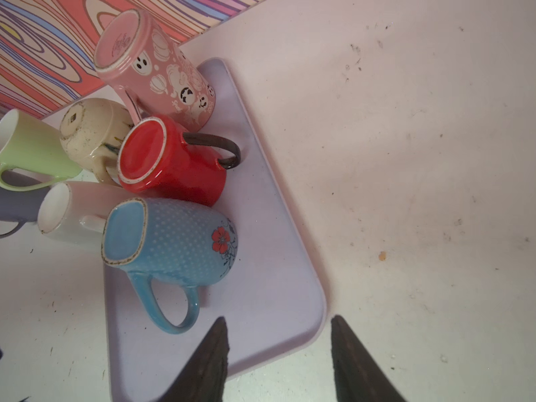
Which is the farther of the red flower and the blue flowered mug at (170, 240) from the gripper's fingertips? the red flower
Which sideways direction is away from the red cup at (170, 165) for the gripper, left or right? right
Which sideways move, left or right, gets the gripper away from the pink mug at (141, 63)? right
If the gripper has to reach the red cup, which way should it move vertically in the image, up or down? up
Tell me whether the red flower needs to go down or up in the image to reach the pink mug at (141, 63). up
